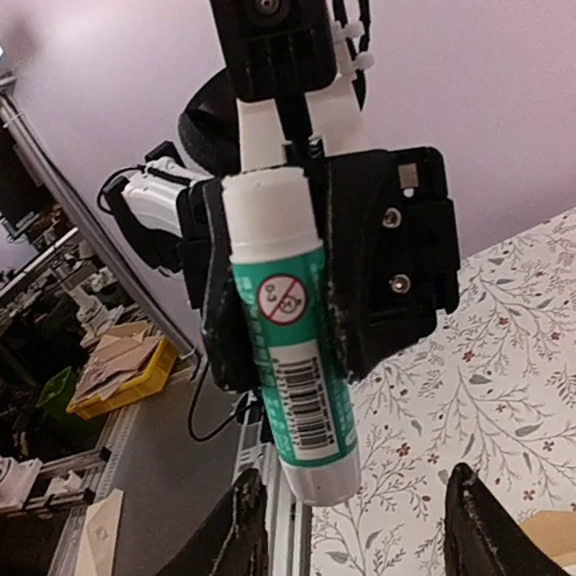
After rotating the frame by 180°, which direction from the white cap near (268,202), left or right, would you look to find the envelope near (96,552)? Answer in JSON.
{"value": "right"}
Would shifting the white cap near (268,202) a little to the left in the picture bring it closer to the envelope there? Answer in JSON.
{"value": "yes"}
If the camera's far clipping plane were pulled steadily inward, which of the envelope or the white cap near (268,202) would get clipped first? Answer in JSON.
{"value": "the envelope"}
